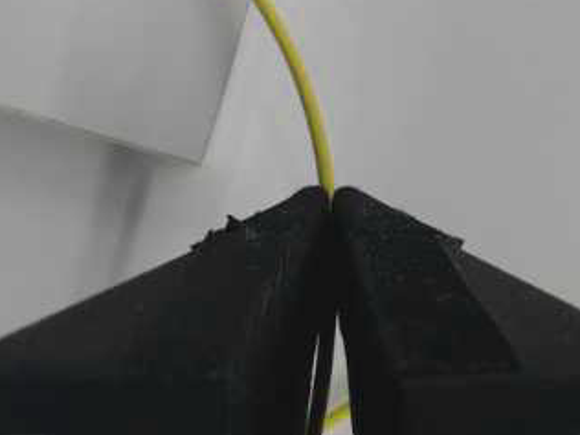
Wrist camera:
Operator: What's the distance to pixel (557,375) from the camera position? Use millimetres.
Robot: Around 77 mm.
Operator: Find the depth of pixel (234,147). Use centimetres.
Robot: 20.5 cm, roughly.
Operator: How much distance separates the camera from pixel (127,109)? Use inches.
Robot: About 7.3 in from the camera.
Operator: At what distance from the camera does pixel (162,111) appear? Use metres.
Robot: Somewhere near 0.185 m.
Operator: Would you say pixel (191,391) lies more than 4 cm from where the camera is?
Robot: Yep
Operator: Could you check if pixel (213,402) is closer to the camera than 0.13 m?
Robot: Yep
